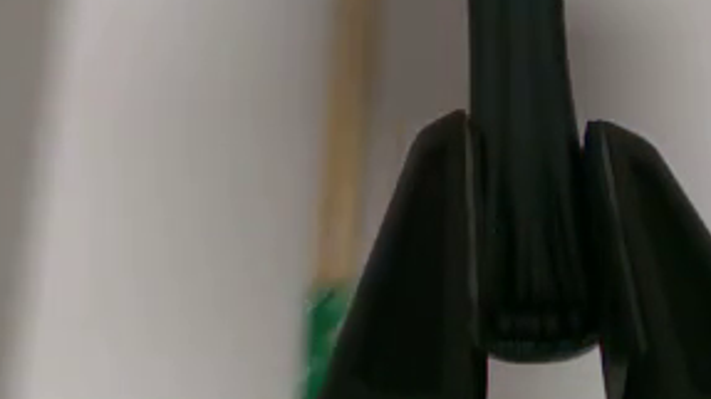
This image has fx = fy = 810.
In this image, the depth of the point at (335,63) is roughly 0.30 m.
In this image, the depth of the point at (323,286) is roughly 0.29 m.
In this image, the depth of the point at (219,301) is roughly 0.29 m.
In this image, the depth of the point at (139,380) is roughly 0.29 m.
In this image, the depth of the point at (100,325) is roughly 0.30 m.
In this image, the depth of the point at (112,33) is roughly 0.31 m.
